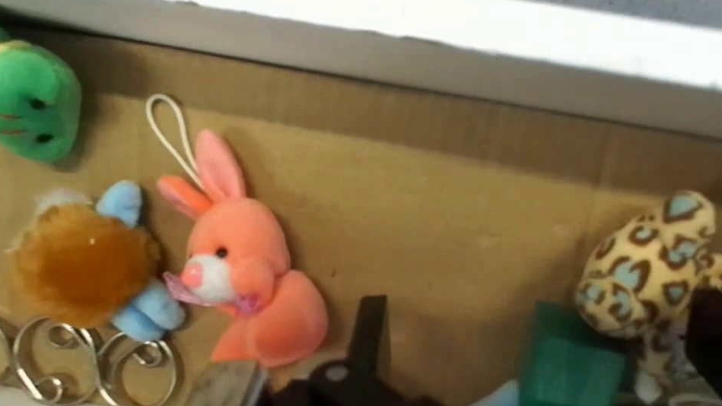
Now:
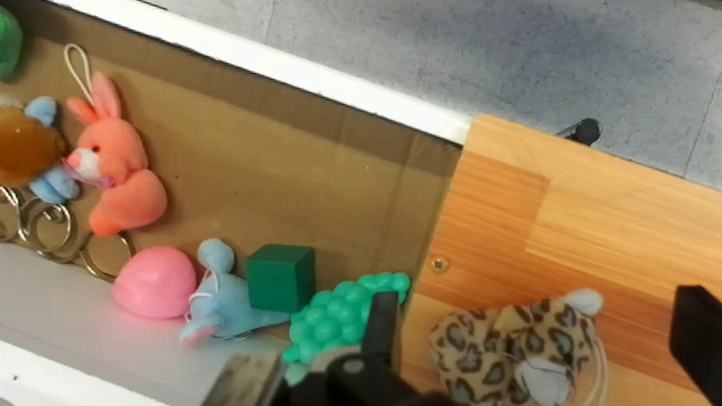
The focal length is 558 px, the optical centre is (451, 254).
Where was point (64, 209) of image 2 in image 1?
[164, 346]
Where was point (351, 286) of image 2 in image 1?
out of view
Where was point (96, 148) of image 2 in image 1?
[222, 251]
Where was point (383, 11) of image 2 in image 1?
hidden
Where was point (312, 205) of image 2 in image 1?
[560, 287]
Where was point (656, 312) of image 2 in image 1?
out of view
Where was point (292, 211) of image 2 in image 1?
[526, 301]
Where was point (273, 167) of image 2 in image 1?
[491, 237]
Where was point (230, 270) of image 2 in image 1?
hidden
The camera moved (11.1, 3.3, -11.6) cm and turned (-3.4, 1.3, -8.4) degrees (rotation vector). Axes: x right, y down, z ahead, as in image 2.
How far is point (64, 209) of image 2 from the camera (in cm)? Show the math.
In image 1: (164, 346)
Lens distortion: small
With the camera's turn undone = (164, 346) rotated by (3.4, -1.3, 8.4) degrees = (141, 269)
Disparity in x = 141 − 64 = 77 px
Pixels from centre = 141 − 451 = -310 px
Depth = (focal length × move right − pixels from centre × move ahead) ÷ disparity = (558 × 11.1 − (-310) × (-11.6)) ÷ 77 = (6193.8 − 3596) ÷ 77 = 2597.8 ÷ 77 = 33.7 cm
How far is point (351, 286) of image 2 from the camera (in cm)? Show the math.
In image 1: out of view, so can't triangulate
Estimated depth ≈ 31.0 cm
